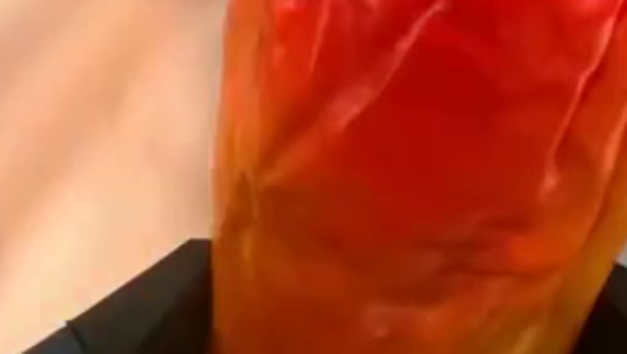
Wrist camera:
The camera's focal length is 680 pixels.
How far from the camera would you say the pepper @ (468, 112) is? Reply in plain English. 0.066 m.
please estimate depth for point (451, 95)
Reply in plain English. Looks like 0.065 m.
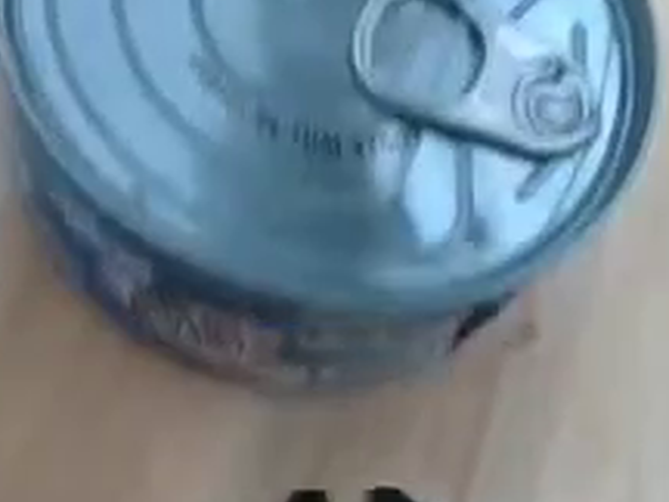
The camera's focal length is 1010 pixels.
How far from the camera would you say the can @ (326, 82) is? Reply in plain English. 0.110 m.
please estimate depth for point (267, 63)
Reply in plain English. Looks like 0.110 m.
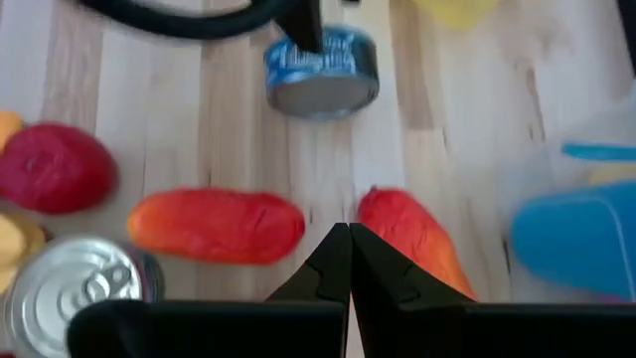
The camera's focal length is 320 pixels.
How far from the camera would you say the orange-red pepper @ (214, 226) is? Reply in plain English. 0.212 m.
please estimate depth for point (383, 268)
Reply in plain English. Looks like 0.072 m.
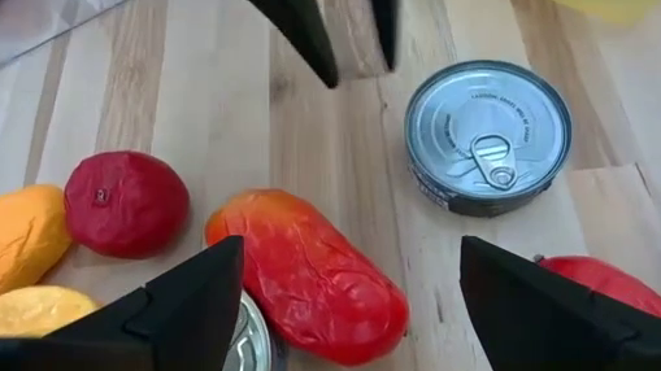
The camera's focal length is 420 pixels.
How far from the camera would you say point (533, 363) is? Reply in plain English. 0.077 m.
please estimate depth for the can @ (486, 134)
Reply in plain English. Looks like 0.228 m.
